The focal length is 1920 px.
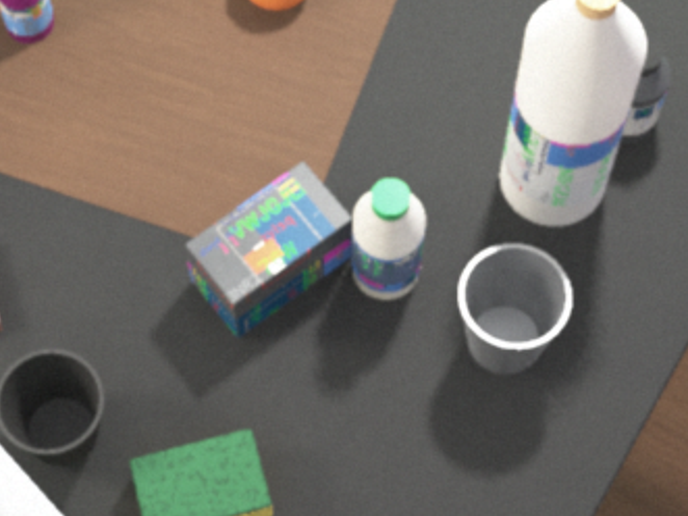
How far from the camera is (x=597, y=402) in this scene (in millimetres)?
1546

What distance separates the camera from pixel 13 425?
4.886ft

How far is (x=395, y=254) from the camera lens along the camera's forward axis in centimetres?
149.1

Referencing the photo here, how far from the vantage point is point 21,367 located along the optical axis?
147.9cm

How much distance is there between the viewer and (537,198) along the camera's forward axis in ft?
5.13
